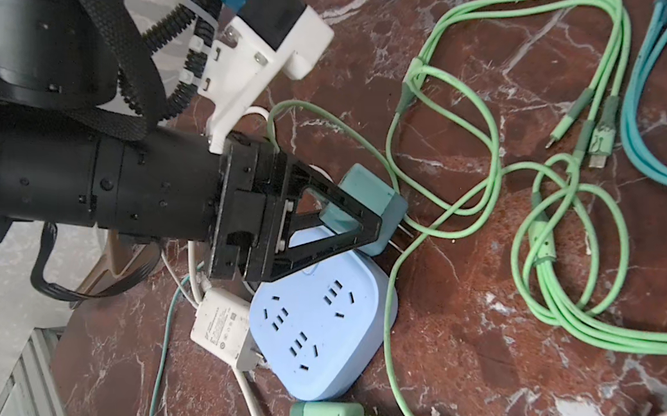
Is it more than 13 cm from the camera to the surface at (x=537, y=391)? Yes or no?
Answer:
Yes
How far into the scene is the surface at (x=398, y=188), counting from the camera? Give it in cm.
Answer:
Looks like 32.0 cm.
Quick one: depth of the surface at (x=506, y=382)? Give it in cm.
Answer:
23.6 cm.
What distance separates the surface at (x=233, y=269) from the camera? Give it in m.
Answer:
Approximately 0.225 m.
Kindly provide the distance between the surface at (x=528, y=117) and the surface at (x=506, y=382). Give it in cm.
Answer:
Around 15.5 cm, point to point.
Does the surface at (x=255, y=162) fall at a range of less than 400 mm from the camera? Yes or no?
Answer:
Yes
